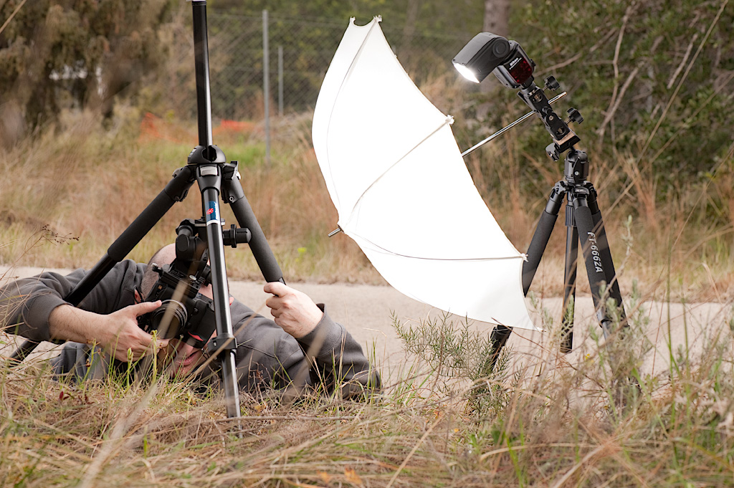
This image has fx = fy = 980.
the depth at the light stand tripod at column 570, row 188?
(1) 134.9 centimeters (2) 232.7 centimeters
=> 2
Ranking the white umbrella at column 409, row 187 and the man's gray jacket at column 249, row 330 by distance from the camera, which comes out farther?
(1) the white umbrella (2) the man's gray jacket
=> 2
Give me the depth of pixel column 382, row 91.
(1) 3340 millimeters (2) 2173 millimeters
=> 2
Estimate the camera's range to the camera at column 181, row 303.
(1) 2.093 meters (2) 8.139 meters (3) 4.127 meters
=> 1
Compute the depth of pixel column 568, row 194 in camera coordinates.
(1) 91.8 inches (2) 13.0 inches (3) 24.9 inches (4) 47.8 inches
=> 1
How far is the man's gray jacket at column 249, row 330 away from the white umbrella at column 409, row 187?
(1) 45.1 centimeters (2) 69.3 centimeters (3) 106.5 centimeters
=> 2
